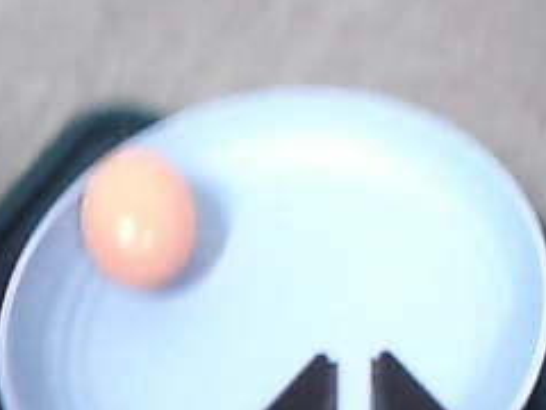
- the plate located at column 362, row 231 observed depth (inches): 16.5
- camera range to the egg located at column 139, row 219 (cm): 38.7
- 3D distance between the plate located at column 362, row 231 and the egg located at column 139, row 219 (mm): 91
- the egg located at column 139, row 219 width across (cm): 4.3
